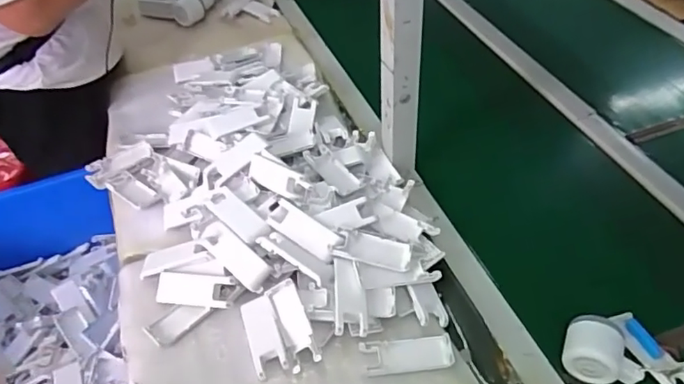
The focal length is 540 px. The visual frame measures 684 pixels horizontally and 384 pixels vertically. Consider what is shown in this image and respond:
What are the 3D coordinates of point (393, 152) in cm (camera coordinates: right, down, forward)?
(7.6, -5.8, 79.4)

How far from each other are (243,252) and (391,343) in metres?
0.216

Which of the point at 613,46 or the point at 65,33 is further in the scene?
the point at 613,46

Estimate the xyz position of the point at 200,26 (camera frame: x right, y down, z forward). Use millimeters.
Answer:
(-312, -367, 1185)

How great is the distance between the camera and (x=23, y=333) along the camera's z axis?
0.856 metres

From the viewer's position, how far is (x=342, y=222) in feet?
2.254

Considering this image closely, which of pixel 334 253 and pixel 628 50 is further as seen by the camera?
pixel 628 50

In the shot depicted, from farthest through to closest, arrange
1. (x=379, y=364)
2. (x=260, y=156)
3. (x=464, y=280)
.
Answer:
1. (x=260, y=156)
2. (x=464, y=280)
3. (x=379, y=364)

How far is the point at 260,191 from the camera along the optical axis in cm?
74.3

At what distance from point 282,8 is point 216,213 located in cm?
69.1

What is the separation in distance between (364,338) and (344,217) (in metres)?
0.155

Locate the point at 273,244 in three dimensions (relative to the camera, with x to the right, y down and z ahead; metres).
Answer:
(-0.086, 0.066, 0.669)

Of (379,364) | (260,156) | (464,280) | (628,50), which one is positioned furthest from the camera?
(628,50)

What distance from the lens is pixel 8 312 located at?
3.164 feet

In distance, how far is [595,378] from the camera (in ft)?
1.903

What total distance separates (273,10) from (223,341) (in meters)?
0.793

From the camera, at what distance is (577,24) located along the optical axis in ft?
3.984

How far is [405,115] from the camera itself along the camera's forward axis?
755 mm

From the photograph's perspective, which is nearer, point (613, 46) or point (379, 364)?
point (379, 364)

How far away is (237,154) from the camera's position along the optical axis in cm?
80.3

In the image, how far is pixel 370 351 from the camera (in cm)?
62.1

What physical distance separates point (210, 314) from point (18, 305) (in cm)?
52.0
